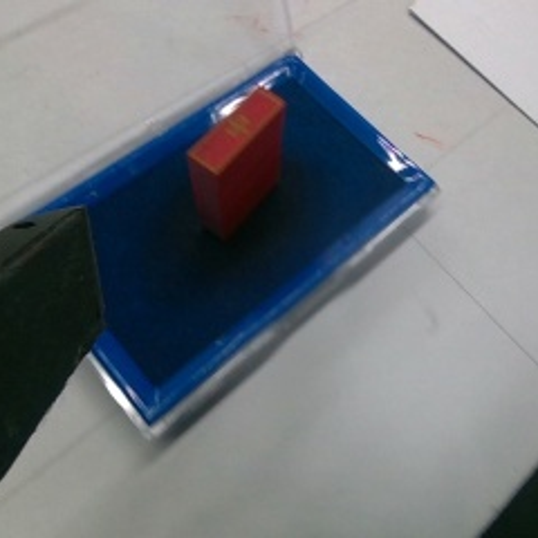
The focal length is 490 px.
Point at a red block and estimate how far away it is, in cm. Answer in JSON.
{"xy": [234, 155], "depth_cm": 13.6}
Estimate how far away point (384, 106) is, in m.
0.218
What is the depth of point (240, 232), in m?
0.172
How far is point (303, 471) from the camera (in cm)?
15.8
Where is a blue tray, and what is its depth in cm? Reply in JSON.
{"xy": [200, 290], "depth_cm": 16.2}
